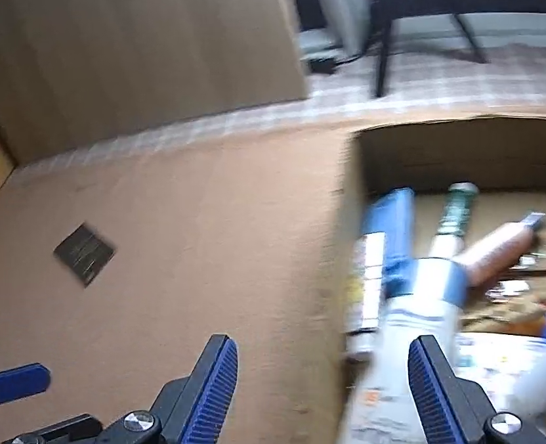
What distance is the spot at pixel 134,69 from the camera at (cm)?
47.7 cm.
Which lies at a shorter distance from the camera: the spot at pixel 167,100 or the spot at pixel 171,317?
The spot at pixel 171,317.
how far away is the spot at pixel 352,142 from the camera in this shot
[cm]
27.4 cm.
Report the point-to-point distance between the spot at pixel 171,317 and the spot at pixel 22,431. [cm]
18.9 cm.
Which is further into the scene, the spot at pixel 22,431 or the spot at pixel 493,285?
The spot at pixel 22,431.
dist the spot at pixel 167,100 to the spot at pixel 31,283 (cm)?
28.0 cm.
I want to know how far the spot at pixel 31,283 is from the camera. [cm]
40.7 cm.
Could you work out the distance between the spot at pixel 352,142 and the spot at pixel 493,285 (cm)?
13.6 cm.
